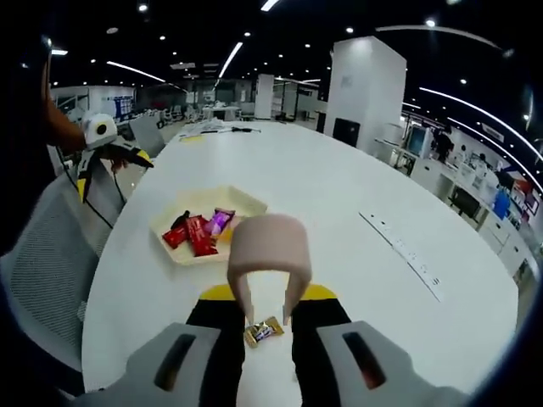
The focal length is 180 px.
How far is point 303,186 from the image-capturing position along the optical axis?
506mm

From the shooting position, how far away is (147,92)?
4.727 m

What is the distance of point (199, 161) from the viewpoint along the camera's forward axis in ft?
2.018

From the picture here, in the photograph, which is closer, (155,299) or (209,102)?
(155,299)

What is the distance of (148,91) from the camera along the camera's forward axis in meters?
4.738

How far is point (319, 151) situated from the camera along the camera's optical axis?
0.871m

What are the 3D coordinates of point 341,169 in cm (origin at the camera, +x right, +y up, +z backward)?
(29.1, 14.8, -67.3)

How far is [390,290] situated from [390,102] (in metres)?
3.375

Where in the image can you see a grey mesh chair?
(47, 254)

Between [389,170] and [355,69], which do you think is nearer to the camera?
[389,170]

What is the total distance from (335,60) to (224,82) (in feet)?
15.167

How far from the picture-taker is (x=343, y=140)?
2.538 meters

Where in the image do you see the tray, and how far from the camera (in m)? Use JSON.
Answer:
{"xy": [204, 231], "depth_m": 0.273}

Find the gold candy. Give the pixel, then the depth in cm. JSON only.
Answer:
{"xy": [263, 331], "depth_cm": 17.1}

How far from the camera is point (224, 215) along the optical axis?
0.319 meters

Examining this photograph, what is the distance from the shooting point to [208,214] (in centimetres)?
34.5

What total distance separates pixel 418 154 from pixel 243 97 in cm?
625.1

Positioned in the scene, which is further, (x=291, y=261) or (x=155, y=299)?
(x=155, y=299)

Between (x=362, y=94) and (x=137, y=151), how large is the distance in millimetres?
3063

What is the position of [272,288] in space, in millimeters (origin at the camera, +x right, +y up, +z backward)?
(5, -114, -228)
